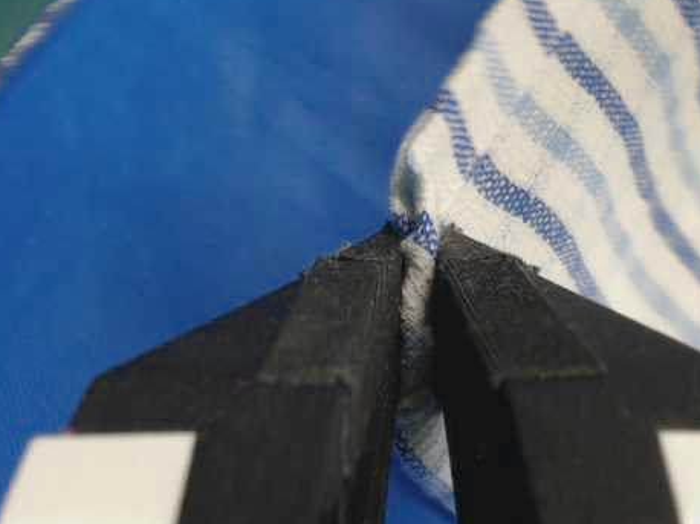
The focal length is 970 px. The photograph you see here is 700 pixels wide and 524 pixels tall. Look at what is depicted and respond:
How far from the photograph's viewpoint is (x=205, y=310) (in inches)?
9.14

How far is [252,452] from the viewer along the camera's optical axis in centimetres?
7.4

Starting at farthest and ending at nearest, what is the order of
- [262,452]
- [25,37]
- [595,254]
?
[25,37] > [595,254] > [262,452]

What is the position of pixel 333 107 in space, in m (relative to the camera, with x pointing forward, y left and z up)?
(0.249, 0.004, 0.040)

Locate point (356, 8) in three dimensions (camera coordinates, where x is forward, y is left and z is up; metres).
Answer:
(0.259, -0.002, 0.068)

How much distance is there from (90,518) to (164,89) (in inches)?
7.71

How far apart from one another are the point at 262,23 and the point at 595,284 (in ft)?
0.369

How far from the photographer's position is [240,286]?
0.234 m

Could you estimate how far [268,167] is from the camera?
0.801 ft

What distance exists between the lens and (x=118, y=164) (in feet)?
0.802

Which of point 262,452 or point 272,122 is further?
point 272,122

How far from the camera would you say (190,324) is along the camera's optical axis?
23.1cm

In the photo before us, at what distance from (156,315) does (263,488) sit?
16.7cm

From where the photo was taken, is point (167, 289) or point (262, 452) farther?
point (167, 289)

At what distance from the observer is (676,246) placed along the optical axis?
22.6 centimetres

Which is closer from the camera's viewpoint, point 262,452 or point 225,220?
point 262,452

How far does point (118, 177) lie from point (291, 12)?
0.064 metres

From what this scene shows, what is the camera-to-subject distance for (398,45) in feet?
0.837

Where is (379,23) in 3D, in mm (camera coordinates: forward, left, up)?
(257, -8, 64)

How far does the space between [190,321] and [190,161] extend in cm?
4.2

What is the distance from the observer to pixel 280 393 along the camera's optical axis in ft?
0.266

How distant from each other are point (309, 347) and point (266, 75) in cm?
17.2

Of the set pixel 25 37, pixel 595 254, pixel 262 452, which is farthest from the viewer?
pixel 25 37
